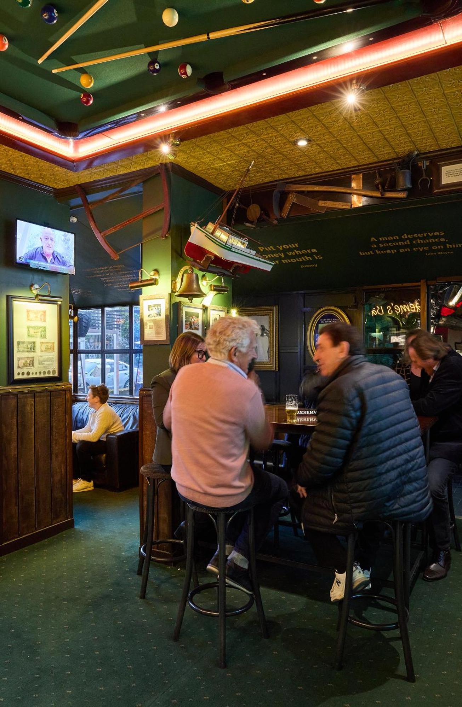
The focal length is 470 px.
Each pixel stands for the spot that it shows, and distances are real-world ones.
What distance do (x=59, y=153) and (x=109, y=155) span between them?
0.40 meters

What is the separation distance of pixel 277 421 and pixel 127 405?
12.8 feet

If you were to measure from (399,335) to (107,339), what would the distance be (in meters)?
4.58

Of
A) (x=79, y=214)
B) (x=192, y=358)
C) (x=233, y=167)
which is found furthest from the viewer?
(x=79, y=214)

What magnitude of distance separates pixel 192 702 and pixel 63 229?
12.5 feet

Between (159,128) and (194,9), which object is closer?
(194,9)

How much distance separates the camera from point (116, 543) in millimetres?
3830

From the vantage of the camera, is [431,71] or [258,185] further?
[258,185]

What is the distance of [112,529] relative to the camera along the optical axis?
13.6 ft

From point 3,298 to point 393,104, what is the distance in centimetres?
318

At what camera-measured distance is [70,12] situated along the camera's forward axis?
231 cm

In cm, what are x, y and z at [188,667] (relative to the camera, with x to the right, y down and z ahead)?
(-20, 152, 227)

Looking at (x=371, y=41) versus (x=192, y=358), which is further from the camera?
(x=192, y=358)

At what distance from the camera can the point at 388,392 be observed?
7.14 feet

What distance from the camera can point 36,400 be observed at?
4016mm

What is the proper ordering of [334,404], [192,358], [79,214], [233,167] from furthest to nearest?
[79,214], [233,167], [192,358], [334,404]

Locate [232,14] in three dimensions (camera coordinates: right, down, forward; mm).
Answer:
(7, -1699, 2350)

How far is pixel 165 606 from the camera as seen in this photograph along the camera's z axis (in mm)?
2844

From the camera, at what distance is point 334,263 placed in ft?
19.8

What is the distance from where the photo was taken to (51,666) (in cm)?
228

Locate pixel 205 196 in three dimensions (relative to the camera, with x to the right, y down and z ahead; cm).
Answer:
(-23, -143, 426)

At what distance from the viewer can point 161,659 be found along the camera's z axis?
2.32 metres

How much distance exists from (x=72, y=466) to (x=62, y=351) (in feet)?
4.67
